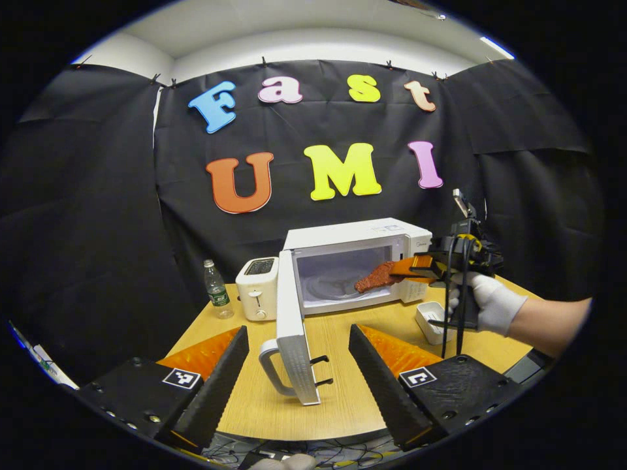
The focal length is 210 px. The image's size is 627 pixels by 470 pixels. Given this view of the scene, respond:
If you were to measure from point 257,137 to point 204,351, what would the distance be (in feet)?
3.124

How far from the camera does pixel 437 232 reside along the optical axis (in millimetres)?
999

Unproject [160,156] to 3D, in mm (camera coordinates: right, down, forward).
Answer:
(-692, -413, 704)

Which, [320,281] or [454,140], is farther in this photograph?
[454,140]

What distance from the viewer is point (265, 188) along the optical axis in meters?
0.864

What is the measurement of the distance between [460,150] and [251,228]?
4.016ft

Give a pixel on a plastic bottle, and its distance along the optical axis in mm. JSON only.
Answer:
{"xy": [217, 290], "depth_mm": 530}

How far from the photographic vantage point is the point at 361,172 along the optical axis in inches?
36.08

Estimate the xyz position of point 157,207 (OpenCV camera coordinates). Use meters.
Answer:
(-0.667, -0.140, 0.708)

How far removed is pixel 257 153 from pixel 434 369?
0.960 metres

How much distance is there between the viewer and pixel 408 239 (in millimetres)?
496

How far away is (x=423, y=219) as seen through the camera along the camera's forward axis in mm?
987

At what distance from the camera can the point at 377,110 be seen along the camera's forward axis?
86.8cm

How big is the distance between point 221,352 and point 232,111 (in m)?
1.057

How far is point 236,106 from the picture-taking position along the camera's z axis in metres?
0.772

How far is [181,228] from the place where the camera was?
0.799 metres

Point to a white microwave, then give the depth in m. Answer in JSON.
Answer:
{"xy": [373, 238], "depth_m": 0.515}

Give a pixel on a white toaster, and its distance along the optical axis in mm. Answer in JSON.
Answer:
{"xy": [257, 288], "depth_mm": 519}

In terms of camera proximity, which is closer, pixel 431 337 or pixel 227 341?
pixel 227 341

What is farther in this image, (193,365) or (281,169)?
(281,169)
